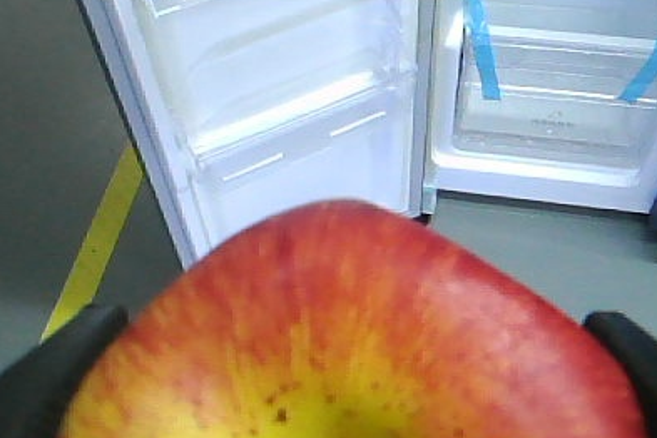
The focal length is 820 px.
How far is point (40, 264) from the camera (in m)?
1.375
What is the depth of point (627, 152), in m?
1.316
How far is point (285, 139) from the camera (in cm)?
98.6
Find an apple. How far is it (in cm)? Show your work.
Position in the image: (343, 407)
Opposite edges: (76, 395), (632, 395)
Apparent size = 632 - 76 = 556 px
True size ≈ 6.2 cm
Depth = focal length · true size / apparent size = 820 · 6.2 / 556 = 9.1 cm
